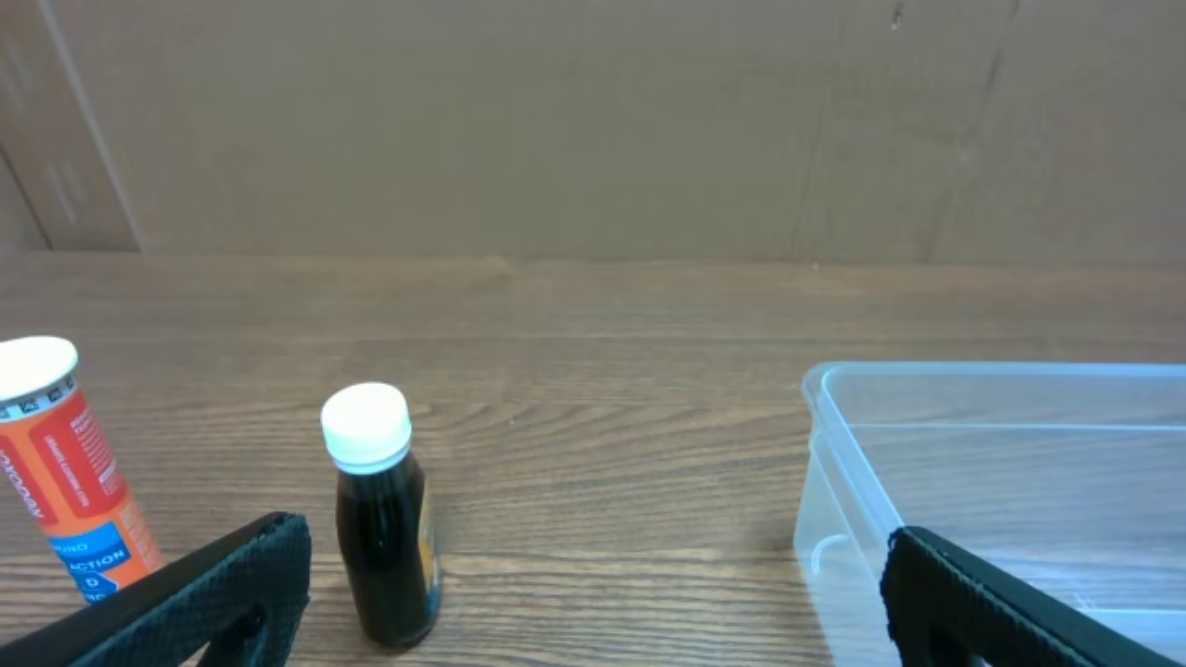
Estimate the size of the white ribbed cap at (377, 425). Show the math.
Actual size: about 2.8 cm
Opposite edges: (324, 437), (407, 419)
Size in pixels = sqrt((407 - 324)^2 + (437 - 419)^2) = 85 px
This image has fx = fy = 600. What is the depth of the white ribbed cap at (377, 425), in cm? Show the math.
Depth = focal length * actual size / size in pixels = 600 * 2.8 / 85 = 19.8 cm
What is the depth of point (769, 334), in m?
0.49
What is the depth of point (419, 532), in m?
0.23
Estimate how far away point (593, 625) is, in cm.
26.4
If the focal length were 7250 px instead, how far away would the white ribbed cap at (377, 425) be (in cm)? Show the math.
Depth = focal length * actual size / size in pixels = 7250 * 2.8 / 85 = 238.8 cm
